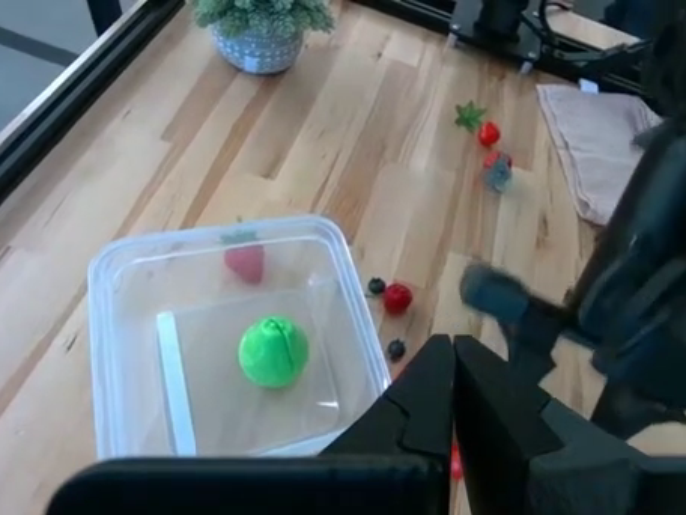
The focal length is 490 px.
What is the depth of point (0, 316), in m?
0.35
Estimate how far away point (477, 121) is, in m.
0.59
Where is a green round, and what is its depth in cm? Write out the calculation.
Position in the image: (274, 350)
Edges: (273, 316), (273, 387)
Apparent span = 387 - 316 = 71 px
Physical span ≈ 5.2 cm
Distance = focal length * physical span / apparent span = 490 * 5.2 / 71 = 35.9 cm
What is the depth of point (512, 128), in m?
0.61
